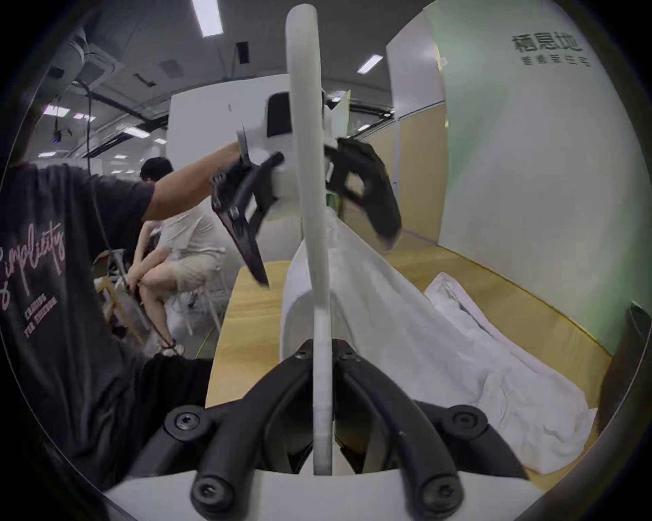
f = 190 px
Tell me if the point at 258,298 is nearer to the camera than 36in. Yes
Which lies at the greater depth: the point at 367,382 or the point at 203,326? point at 203,326
Which is nearest the camera out of the point at 265,365 and the point at 230,334? point at 265,365
Tell me the distance between the camera and the point at 442,227. Answer in inches. Digits only. 28.9
Camera distance of the point at 167,237, in inches? Digits only. 36.2
